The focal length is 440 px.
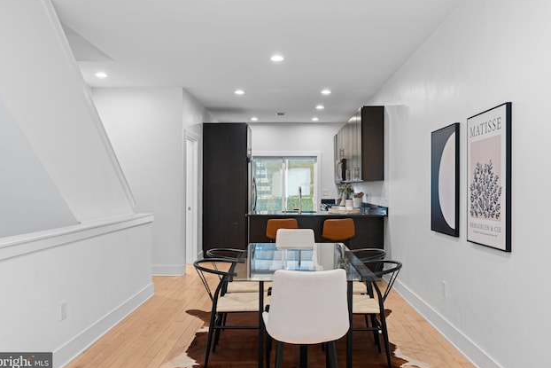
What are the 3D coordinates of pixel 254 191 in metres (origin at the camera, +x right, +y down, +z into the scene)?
(-0.40, 0.14, 8.40)

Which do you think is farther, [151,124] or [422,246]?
[151,124]

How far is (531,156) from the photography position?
2.39m

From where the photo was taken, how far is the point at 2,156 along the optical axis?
9.29 feet

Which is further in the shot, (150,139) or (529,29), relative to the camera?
(150,139)

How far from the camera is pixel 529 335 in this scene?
7.90 ft

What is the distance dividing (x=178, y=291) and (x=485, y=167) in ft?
12.3

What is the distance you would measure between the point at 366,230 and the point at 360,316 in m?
1.78

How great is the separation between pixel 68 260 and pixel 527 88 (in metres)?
3.15

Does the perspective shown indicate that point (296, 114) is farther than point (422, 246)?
Yes

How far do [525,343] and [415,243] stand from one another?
2.08 meters

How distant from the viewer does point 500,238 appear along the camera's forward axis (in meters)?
2.69

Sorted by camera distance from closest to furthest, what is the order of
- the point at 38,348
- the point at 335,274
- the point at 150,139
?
the point at 335,274
the point at 38,348
the point at 150,139

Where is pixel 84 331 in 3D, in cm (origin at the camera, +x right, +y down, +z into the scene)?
(-146, 113, 334)

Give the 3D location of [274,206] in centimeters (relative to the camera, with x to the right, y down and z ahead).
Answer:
(-3, 49, 965)

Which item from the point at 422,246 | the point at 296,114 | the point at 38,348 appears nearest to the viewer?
the point at 38,348

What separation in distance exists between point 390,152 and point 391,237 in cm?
107

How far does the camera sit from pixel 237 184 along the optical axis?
282 inches

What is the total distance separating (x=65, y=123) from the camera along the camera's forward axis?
3.32 meters

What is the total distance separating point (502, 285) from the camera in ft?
8.88

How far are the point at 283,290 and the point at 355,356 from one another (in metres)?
1.36

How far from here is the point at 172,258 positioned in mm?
6132

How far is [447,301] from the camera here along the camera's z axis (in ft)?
11.8
